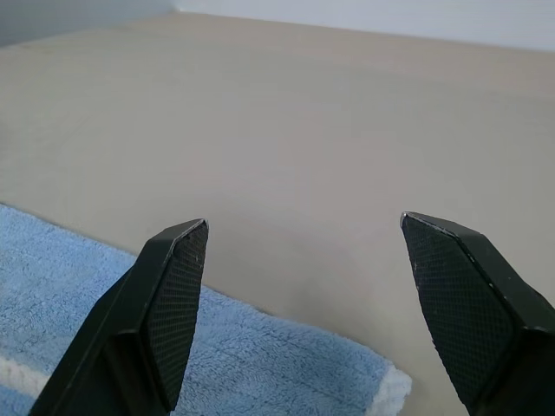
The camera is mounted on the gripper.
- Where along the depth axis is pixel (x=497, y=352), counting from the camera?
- Around 0.062 metres.
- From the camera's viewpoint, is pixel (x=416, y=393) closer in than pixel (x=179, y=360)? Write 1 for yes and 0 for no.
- 0
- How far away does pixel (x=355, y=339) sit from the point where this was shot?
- Around 0.145 metres.
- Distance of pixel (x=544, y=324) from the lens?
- Around 0.057 metres.
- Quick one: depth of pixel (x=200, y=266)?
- Around 0.098 metres.
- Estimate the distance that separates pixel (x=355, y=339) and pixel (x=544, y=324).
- Around 0.096 metres.
